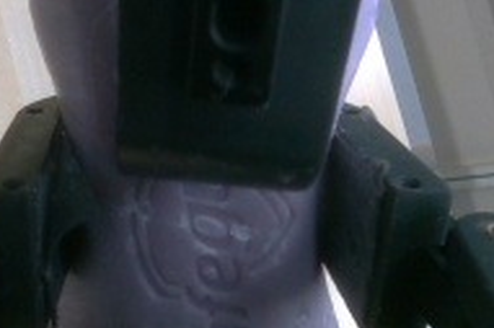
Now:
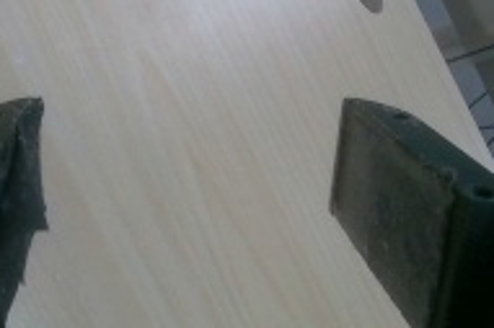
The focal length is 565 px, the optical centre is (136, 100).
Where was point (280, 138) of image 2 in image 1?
hidden
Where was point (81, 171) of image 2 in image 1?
hidden
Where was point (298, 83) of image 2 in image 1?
hidden
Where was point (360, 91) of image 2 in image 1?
hidden
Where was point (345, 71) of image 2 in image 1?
hidden
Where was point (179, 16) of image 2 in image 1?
hidden
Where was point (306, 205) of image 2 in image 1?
out of view
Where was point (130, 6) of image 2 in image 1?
hidden
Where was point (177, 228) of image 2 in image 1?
out of view
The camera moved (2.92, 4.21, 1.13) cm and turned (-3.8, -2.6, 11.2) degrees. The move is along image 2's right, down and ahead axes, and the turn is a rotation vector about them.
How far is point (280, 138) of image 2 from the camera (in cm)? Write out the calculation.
In image 1: hidden, so can't triangulate
Depth by eye ≈ 30.8 cm
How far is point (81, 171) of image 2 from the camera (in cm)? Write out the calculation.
In image 1: hidden, so can't triangulate
Depth by eye ≈ 21.4 cm
